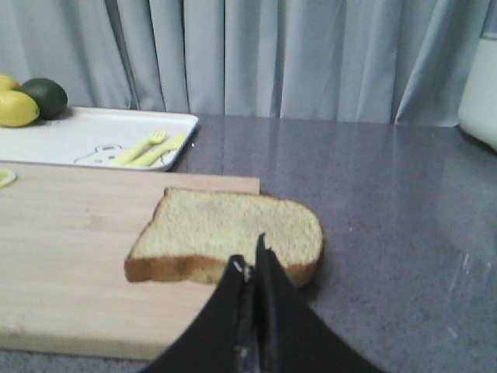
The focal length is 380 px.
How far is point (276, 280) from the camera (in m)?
0.09
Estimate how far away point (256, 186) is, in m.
0.42
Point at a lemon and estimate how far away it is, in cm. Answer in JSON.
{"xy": [19, 110], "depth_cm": 60.1}
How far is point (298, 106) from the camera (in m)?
0.76
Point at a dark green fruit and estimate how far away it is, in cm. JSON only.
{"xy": [47, 93], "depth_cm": 63.9}
